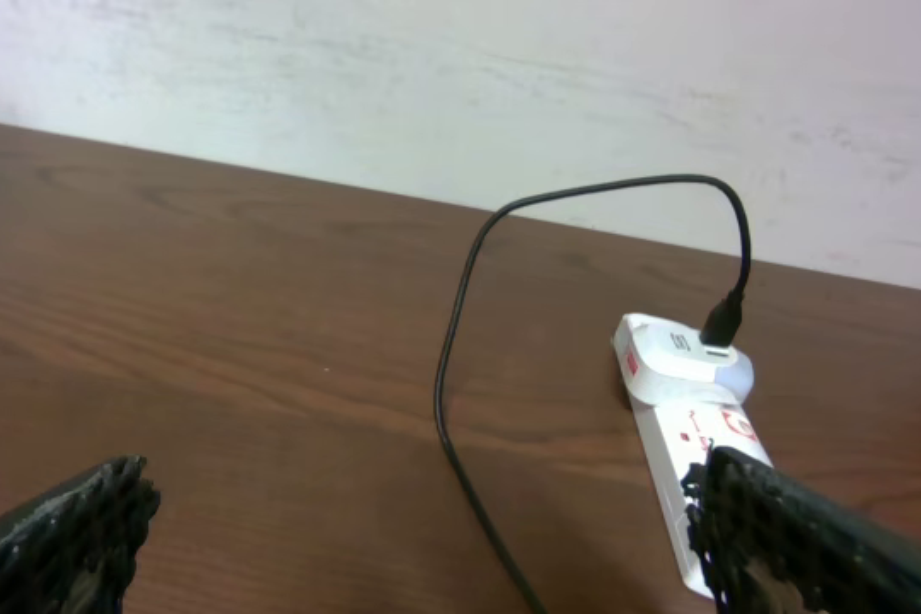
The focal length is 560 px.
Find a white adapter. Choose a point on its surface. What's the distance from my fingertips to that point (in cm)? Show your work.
Where the fingertips would meet: pixel (408, 507), depth ≈ 9.5 cm
White adapter: pixel (689, 377), depth ≈ 31.8 cm
Ahead = object depth − fingertip depth = 31.8 − 9.5 = 22.3 cm
Right of the fingertips ≈ 16.2 cm
Down from the fingertips ≈ 0.8 cm
Distance = √(ahead² + right² + down²) = √(22.3² + 16.2² + 0.8²) = 27.6 cm
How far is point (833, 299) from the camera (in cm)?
52.2
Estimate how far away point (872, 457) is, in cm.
35.1
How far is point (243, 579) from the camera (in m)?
0.235
